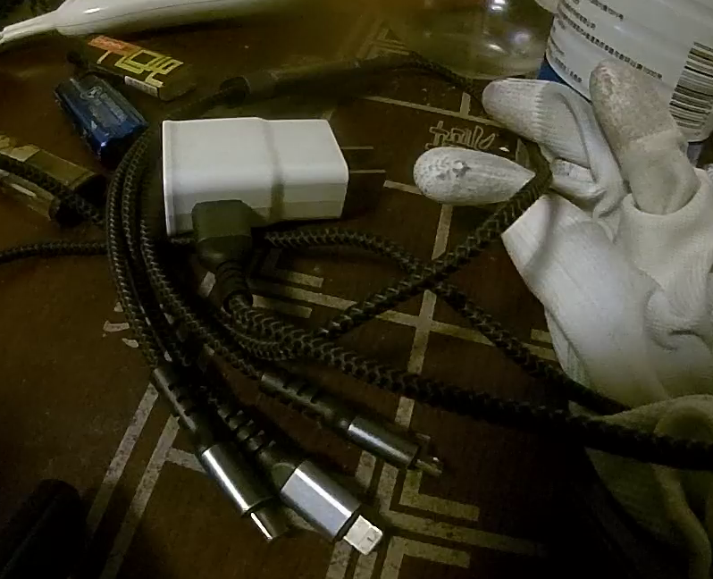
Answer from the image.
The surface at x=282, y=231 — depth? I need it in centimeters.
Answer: 14.1 cm
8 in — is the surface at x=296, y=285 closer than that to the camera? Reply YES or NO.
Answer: YES
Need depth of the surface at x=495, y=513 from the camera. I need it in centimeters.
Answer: 10.1 cm
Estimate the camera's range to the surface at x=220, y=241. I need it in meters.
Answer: 0.125 m
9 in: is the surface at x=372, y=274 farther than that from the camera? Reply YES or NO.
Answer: NO
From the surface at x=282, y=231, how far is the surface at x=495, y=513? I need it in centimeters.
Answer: 8.5 cm
